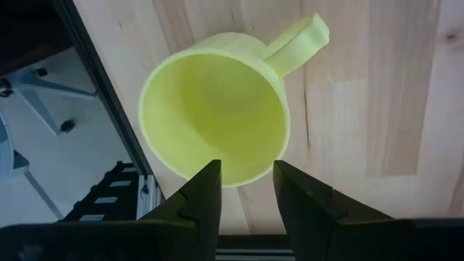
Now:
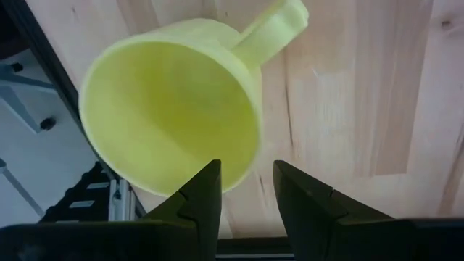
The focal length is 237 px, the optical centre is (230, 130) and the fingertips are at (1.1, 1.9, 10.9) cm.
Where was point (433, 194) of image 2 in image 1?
[443, 195]
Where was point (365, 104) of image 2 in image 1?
[377, 109]
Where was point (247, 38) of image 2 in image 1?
[278, 51]
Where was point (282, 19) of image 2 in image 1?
[307, 36]
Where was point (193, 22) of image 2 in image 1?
[226, 34]
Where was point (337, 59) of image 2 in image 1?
[351, 68]
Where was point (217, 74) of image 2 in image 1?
[252, 82]
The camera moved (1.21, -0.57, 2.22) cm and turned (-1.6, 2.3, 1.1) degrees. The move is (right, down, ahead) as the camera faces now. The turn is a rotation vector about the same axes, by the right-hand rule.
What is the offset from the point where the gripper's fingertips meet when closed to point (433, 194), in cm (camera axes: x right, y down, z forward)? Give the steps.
Match in image 1: (443, 195)
Lens distortion: small
With the camera's turn undone = (443, 195) rotated by (1.6, -2.3, -1.1) degrees = (426, 182)
Disparity in y = 182 - 194 = -12 px
Pixels from centre = 182 - 130 = 52 px
Depth = (focal length * move down - pixels from centre * move ahead) / disparity = (237 * (-0.57) - 52 * 2.22) / (-12) = (-135.09 - 115.44) / (-12) = -250.53 / (-12) = 20.9 cm
Right of the camera ~ 18.2 cm
Down from the camera ~ 5.7 cm
Offset = (right, down, depth) - fingertips = (18.2, 5.7, 20.9) - (1.1, 1.9, 10.9) = (17.1, 3.8, 10.0) cm
Between the fingers? no
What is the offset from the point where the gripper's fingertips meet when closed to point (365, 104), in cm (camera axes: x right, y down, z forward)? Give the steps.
Match in image 1: (377, 109)
Lens distortion: small
With the camera's turn undone = (377, 109) rotated by (1.6, -2.3, -1.1) degrees = (364, 100)
Disparity in y = 100 - 104 = -4 px, too small to triangulate
Estimated depth ~ 18.2 cm
Right of the camera = (x - centre x) * depth / focal length = (365 - 230) * 18.2 / 237 = 10.4 cm
Down from the camera = (y - centre y) * depth / focal length = (104 - 130) * 18.2 / 237 = -2.0 cm
Offset = (right, down, depth) - fingertips = (10.4, -2.0, 18.2) - (1.1, 1.9, 10.9) = (9.3, -3.9, 7.3) cm
Between the fingers? no
